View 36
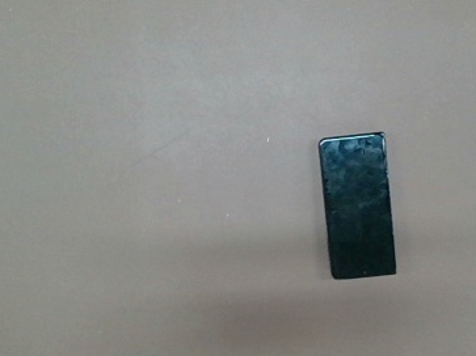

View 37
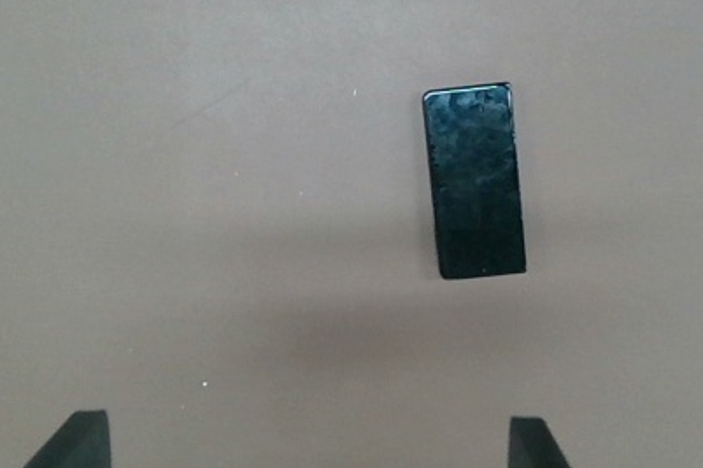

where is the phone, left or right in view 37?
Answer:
right
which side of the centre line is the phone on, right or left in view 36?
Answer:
right
